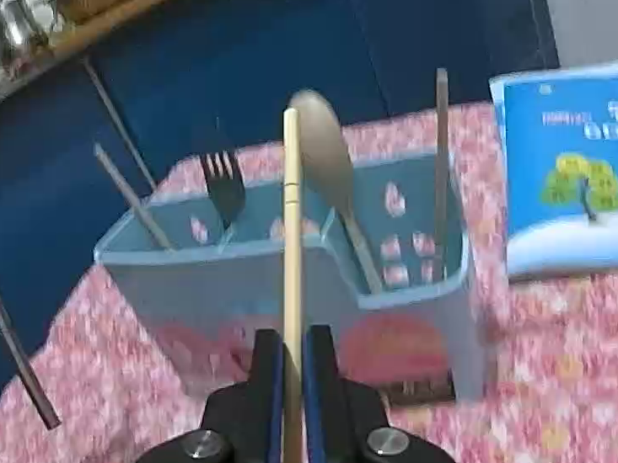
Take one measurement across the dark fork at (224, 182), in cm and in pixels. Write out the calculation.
True size ≈ 4.1 cm
Edge pixels: (217, 151), (234, 221)
Apparent size = sqrt((234 - 217)^2 + (221 - 151)^2) = 72 px
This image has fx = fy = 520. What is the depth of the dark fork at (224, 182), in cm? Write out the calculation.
Distance = focal length * true size / apparent size = 520 * 4.1 / 72 = 29.6 cm
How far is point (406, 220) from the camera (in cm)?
26.1
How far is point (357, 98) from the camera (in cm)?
94.5
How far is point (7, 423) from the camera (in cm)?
35.2
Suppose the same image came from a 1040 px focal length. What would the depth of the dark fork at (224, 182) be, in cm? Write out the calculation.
Distance = focal length * true size / apparent size = 1040 * 4.1 / 72 = 59.2 cm
